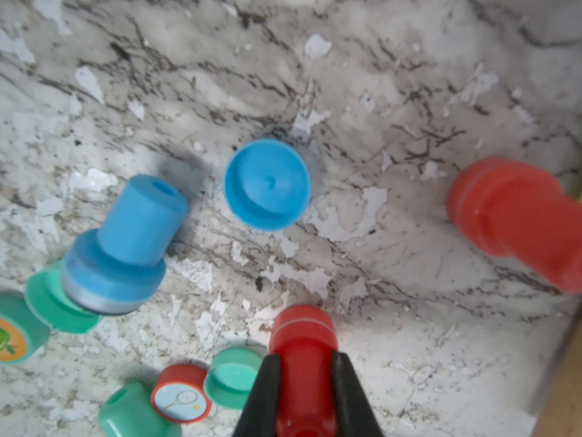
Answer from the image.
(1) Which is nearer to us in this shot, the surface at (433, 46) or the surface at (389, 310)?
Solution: The surface at (433, 46)
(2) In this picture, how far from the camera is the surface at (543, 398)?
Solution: 128 mm
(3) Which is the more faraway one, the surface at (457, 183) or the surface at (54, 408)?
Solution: The surface at (54, 408)
